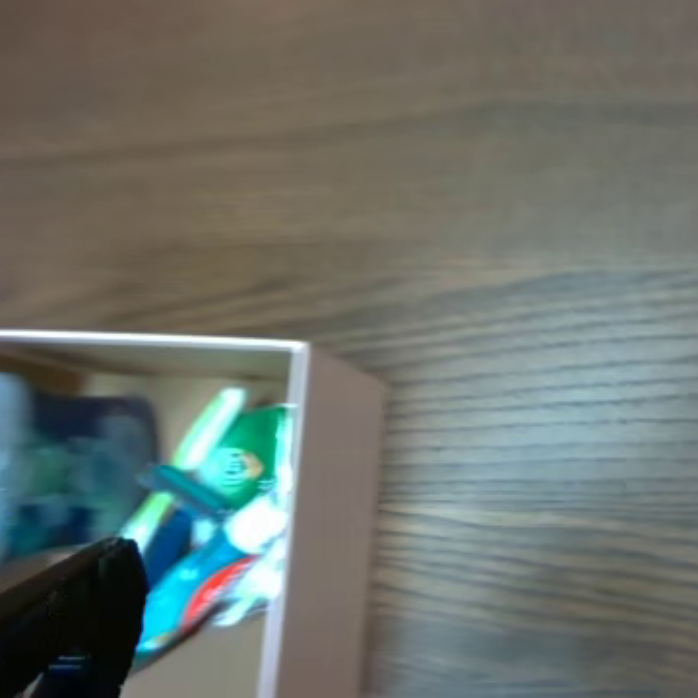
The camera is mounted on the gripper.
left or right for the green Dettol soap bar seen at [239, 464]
left

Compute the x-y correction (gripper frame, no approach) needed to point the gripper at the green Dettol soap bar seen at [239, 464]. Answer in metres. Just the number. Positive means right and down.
[-0.09, 0.10]

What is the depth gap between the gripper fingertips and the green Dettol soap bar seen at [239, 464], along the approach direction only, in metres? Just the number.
0.18

